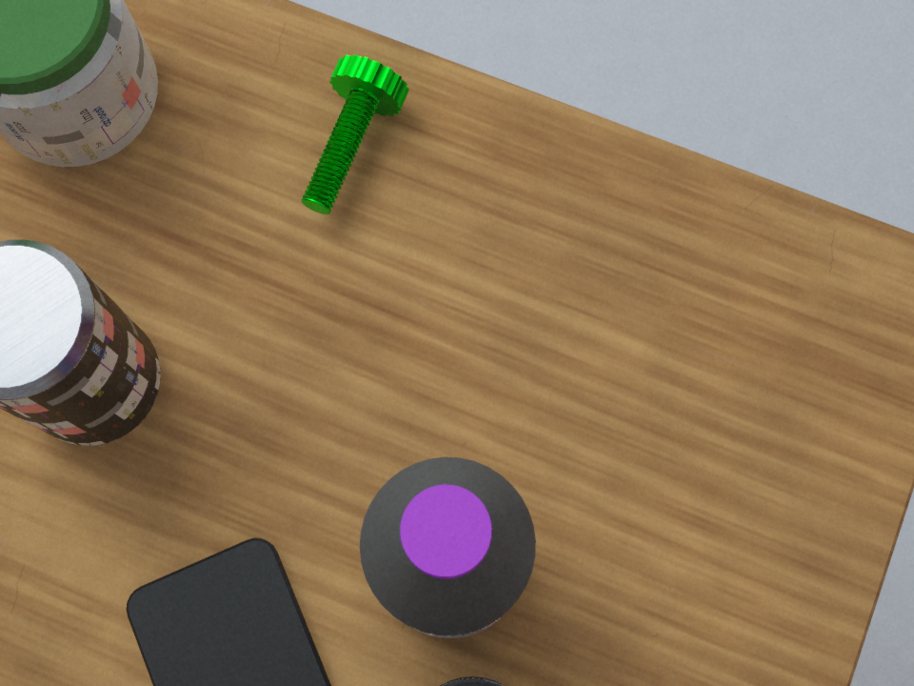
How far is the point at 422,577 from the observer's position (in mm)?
436

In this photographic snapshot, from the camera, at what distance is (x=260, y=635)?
22.82 inches

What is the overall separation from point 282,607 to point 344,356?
12.3cm

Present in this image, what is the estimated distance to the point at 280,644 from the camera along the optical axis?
22.78 inches

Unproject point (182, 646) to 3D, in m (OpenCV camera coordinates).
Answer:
(-0.126, 0.139, 0.579)

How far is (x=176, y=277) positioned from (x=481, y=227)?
15.4cm

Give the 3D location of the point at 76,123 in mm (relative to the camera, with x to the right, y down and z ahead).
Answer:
(-179, -103, 594)

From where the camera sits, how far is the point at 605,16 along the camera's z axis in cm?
149.5

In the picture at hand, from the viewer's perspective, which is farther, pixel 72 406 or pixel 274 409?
pixel 274 409

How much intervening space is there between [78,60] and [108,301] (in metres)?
0.112

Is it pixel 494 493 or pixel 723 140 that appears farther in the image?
pixel 723 140

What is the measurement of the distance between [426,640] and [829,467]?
0.687 ft

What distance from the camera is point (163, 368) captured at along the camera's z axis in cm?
61.8

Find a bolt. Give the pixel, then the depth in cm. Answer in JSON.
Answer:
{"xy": [362, 101], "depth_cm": 62.3}

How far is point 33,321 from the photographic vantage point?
0.498 metres

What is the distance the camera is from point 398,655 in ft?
1.920

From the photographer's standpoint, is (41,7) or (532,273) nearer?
(41,7)

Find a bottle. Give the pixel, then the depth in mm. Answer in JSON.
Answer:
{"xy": [447, 546], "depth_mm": 413}

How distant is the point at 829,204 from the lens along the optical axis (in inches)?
25.08
